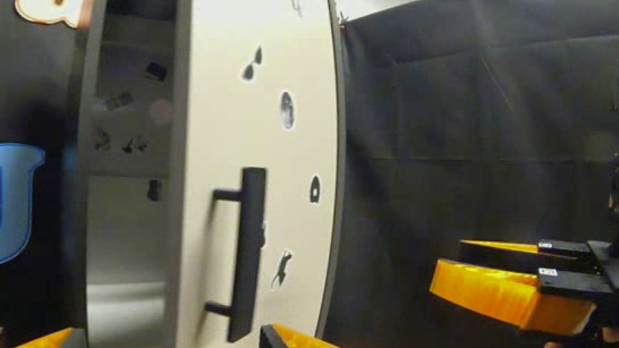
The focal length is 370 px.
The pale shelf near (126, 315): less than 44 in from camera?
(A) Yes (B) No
(A)
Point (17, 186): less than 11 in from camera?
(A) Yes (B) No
(B)
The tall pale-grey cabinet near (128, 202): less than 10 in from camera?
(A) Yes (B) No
(B)
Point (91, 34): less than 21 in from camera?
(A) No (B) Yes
(B)
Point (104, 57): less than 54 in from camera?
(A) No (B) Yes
(B)
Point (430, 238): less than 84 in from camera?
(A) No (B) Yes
(B)
